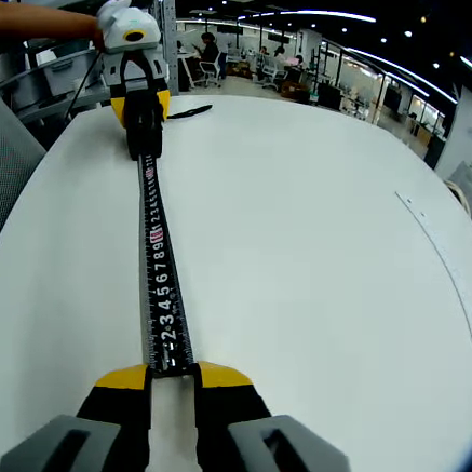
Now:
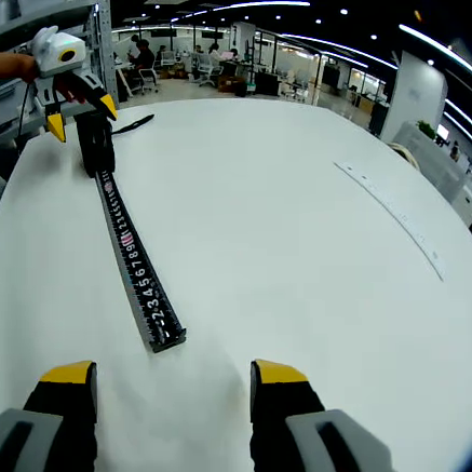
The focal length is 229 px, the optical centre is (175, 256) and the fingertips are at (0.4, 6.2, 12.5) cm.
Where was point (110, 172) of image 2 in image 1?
[155, 157]
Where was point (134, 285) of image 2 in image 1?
[150, 292]
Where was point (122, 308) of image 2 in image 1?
[131, 311]
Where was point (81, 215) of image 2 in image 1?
[115, 199]
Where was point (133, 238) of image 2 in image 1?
[163, 235]
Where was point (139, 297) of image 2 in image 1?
[153, 308]
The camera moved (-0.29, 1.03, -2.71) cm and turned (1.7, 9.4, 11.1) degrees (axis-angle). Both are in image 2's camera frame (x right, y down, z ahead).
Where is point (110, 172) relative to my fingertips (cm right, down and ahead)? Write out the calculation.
Match in image 1: (155, 157)
Lens distortion: too large to triangulate
Depth by eye ≈ 28.2 cm
Right of the camera ≈ -8.7 cm
Down from the camera ≈ -11.2 cm
Offset = (right, down, depth) - fingertips = (-8.7, -11.2, 28.2) - (0.4, 6.2, 12.5) = (-9.1, -17.4, 15.7) cm
Would the fingertips close on that exact spot? no
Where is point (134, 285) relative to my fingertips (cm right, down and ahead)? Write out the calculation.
Match in image 1: (150, 292)
Lens distortion: small
Corrected for the turn = (150, 292) rotated by (-1.7, -9.4, -11.1) degrees = (119, 308)
Shift in y = 308 - 285 = 23 px
Pixels from centre = 308 - 256 = 52 px
Depth = (focal length * move down - pixels from centre * move ahead) / shift = (229 * 1.03 - 52 * (-2.71)) / 23 = (235.87 - (-140.92)) / 23 = 376.79 / 23 = 16.4 cm
Right of the camera = (x - centre x) * depth / focal length = (134 - 175) * 16.4 / 229 = -2.9 cm
Down from the camera = (y - centre y) * depth / focal length = (285 - 256) * 16.4 / 229 = 2.1 cm
Offset = (right, down, depth) - fingertips = (-2.9, 2.1, 16.4) - (0.4, 6.2, 12.5) = (-3.3, -4.1, 3.9) cm
Would the fingertips close on that exact spot? no
